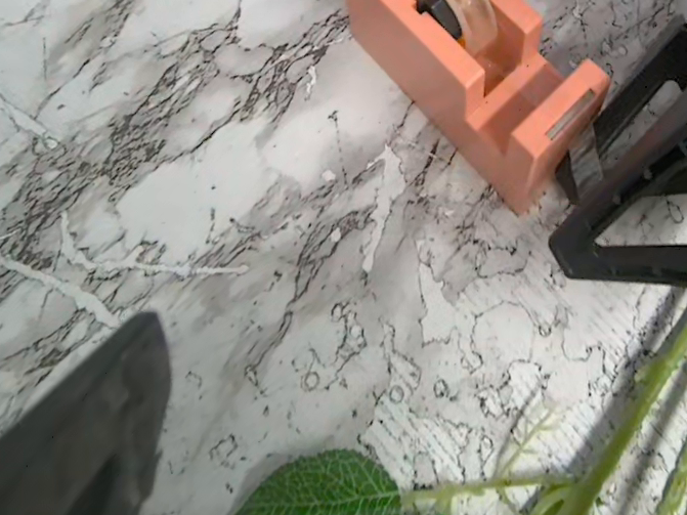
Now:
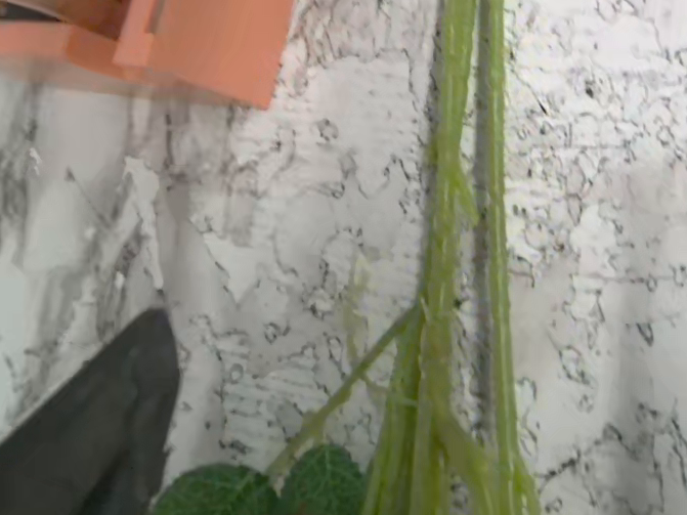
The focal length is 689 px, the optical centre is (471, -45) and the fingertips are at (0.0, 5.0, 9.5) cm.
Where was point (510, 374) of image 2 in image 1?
out of view
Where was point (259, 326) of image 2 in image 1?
[433, 375]
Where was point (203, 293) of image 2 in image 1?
[399, 308]
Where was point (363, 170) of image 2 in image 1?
[572, 333]
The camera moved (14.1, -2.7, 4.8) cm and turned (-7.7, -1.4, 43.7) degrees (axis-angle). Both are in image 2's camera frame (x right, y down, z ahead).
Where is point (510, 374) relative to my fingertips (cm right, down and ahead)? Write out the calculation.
Match in image 1: out of view, so can't triangulate
Estimated depth ≈ 17.6 cm
Right of the camera ≈ 1.0 cm
Down from the camera ≈ 10.0 cm
From the fingertips = (right, down, depth) - fingertips = (1.0, 10.0, 17.6) - (0.0, 5.0, 9.5) = (1.0, 5.0, 8.1) cm
Between the fingers? no
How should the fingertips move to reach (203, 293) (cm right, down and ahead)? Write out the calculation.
Match in image 1: (399, 308)
Lens distortion: small
With the camera's turn undone = (399, 308) rotated by (7.7, 1.4, -43.7) degrees = (635, 156)
Disparity in x = 635 - 203 = 432 px
Pixels from centre = 635 - 471 = 164 px
Depth = (focal length * move right - pixels from centre * move ahead) / disparity = (689 * 14.1 - 164 * 4.8) / 432 = (9714.9 - 787.2) / 432 = 8927.7 / 432 = 20.7 cm
Right of the camera ≈ -8.1 cm
Down from the camera ≈ 9.5 cm
From the fingertips = (right, down, depth) - fingertips = (-8.1, 9.5, 20.7) - (0.0, 5.0, 9.5) = (-8.1, 4.5, 11.2) cm
Between the fingers? no
